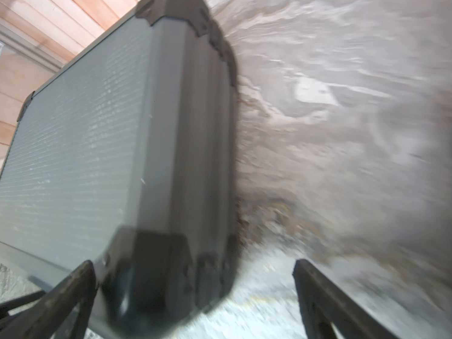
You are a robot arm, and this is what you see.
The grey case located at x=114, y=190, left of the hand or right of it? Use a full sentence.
To line up with the grey case located at x=114, y=190, the gripper must shift left.

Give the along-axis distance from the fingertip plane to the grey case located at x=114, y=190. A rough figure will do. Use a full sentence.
The gripper's remaining advance to be level with the grey case located at x=114, y=190 is 3 cm.

